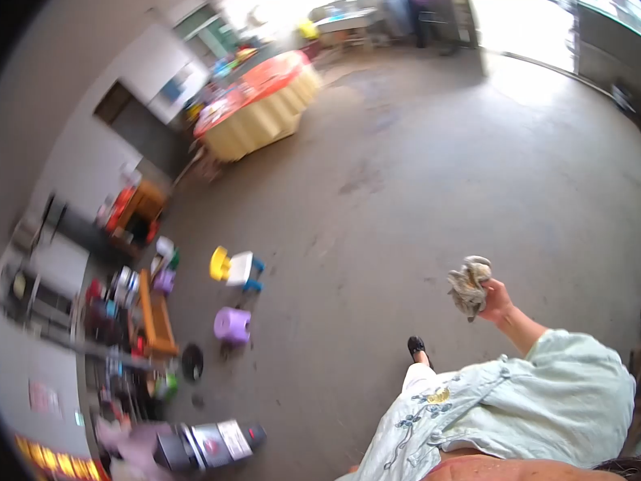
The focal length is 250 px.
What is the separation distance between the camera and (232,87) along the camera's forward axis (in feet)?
7.920

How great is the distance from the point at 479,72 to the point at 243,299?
2.875m

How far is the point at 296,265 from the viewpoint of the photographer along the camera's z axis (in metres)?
1.888

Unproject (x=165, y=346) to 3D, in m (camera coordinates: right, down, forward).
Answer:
(-1.612, 1.046, 2.032)

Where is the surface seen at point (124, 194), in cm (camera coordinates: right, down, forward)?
(-344.0, -80.7, 332.1)

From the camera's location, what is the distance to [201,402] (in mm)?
1673

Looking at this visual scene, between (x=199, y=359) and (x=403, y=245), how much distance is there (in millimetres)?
2046

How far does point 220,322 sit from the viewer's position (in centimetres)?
176.5

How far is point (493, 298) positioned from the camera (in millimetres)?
449

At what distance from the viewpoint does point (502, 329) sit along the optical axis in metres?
0.402

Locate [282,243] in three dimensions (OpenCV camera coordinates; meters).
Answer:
(-0.308, 0.027, 2.011)

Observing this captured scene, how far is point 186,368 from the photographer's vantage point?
196.2cm

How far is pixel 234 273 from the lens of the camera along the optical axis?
1869 millimetres

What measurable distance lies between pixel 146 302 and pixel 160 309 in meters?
0.301

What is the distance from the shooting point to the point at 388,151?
1887mm

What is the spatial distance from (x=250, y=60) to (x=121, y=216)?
3.474m
